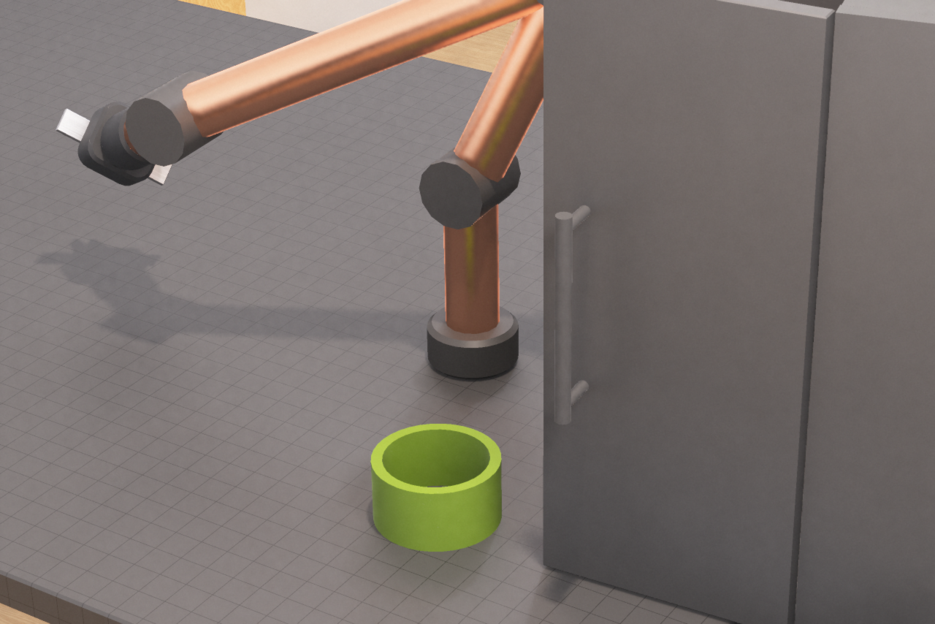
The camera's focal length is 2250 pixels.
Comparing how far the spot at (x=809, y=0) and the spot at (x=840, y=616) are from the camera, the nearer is the spot at (x=840, y=616).
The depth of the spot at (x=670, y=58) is 4.3 feet.
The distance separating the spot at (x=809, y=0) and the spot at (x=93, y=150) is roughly 1.9 feet.
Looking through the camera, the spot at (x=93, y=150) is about 6.0 feet away.
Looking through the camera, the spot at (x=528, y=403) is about 5.7 feet away.
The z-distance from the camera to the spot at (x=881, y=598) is 4.7 feet.
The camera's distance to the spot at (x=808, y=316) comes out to 4.4 feet.
